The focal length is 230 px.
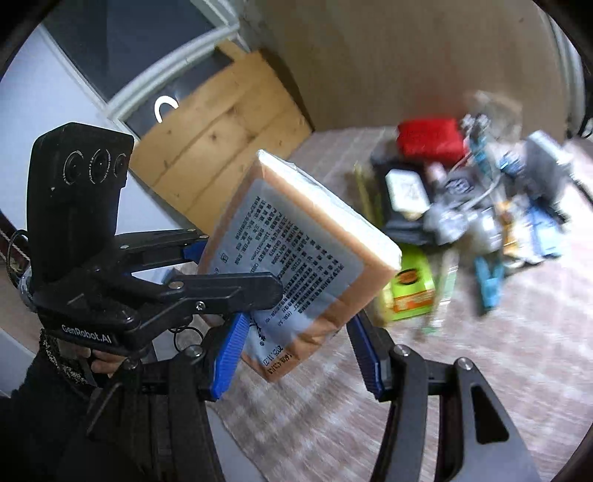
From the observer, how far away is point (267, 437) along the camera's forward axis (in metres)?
0.18

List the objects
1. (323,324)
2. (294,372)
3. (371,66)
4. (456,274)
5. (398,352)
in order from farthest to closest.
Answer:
(371,66), (294,372), (456,274), (323,324), (398,352)

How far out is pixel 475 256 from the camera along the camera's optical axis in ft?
0.58

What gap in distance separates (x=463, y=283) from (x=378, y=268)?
0.498 feet

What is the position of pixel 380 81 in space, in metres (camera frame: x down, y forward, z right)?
(-0.296, 0.312, 0.149)

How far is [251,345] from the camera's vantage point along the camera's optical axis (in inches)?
4.87

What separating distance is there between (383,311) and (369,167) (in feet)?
0.75

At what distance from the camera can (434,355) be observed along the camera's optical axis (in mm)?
153

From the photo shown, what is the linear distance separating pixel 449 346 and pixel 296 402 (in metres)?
0.15

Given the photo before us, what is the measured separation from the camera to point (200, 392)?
60 millimetres

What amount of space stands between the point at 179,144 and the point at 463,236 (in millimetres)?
487

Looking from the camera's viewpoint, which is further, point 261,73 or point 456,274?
point 261,73

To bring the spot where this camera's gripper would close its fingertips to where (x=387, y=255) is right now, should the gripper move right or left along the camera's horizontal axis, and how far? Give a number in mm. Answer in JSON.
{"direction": "right", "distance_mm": 35}

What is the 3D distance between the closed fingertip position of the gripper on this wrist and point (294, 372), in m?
0.12

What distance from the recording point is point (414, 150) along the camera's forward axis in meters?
0.24

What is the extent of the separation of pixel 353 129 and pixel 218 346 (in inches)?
19.04

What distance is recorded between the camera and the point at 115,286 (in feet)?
0.24

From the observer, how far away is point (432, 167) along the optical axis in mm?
238

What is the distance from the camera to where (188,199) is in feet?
1.36

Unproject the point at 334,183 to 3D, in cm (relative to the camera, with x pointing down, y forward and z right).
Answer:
(-10.2, 35.9, 6.1)

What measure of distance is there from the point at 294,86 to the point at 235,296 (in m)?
0.55

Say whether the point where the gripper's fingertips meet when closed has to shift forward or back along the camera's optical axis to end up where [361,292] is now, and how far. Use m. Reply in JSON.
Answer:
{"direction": "back", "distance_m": 0.038}

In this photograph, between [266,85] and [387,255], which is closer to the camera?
[387,255]

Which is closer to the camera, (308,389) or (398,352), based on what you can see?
(398,352)

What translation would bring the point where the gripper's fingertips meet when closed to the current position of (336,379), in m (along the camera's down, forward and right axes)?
(0.087, 0.057, 0.036)

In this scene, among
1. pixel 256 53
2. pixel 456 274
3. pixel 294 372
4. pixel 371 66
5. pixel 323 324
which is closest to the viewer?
pixel 323 324

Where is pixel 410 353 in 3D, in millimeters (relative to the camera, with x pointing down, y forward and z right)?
(41, 73, 43)
